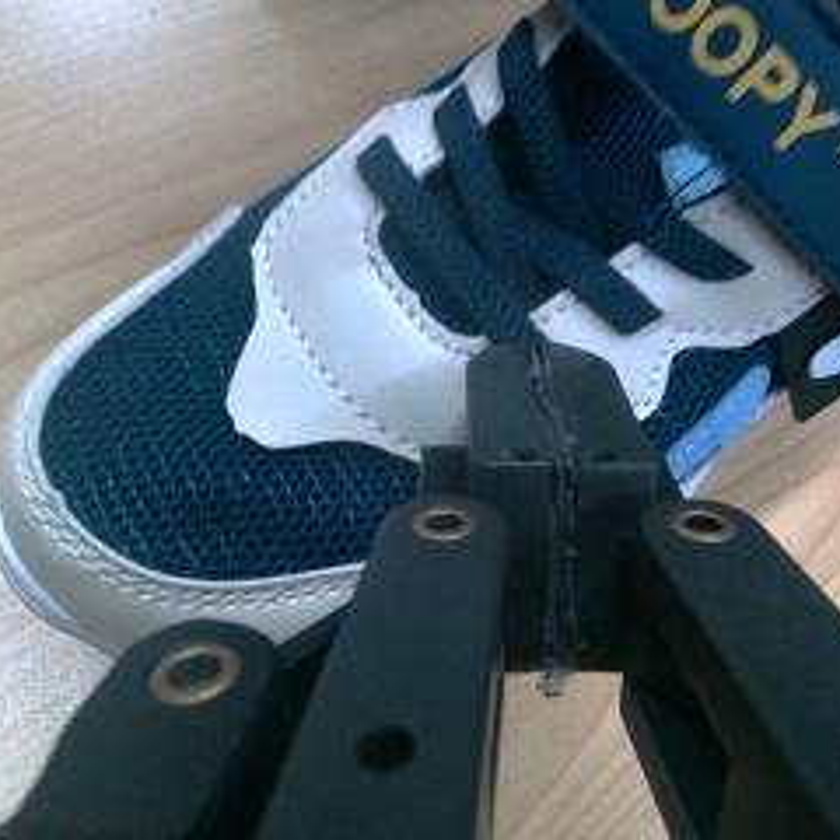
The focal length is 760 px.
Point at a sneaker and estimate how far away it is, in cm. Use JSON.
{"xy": [698, 180], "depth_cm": 10.4}
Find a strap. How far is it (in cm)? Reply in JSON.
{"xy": [775, 78], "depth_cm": 8.9}
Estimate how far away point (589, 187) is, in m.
0.107
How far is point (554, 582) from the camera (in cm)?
8.3
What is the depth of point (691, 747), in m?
0.073
